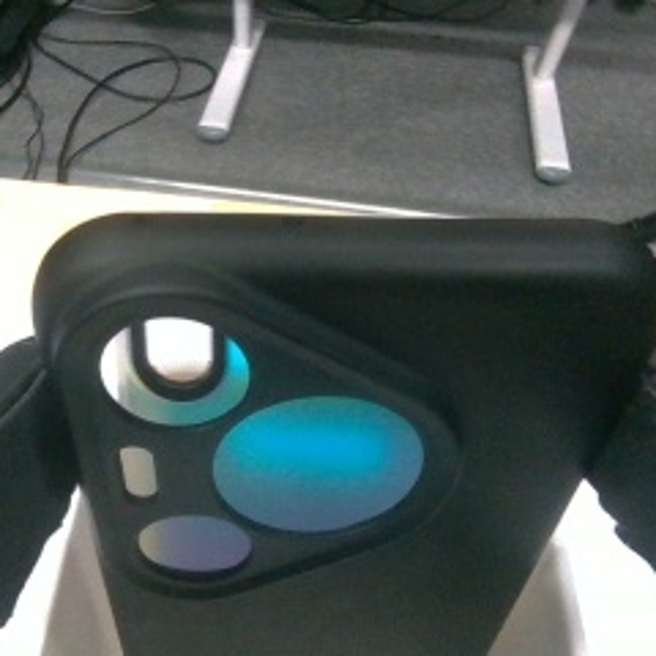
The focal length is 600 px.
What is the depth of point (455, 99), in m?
1.45
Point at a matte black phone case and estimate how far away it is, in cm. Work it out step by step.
Pixel: (345, 411)
Endpoints: (75, 435), (608, 435)
Size in pixels = 608 - 75 = 533 px
True size ≈ 7.3 cm
Depth = focal length × true size / size in pixels = 600 × 7.3 / 533 = 8.2 cm
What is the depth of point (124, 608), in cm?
9.8
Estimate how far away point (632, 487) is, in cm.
7.9
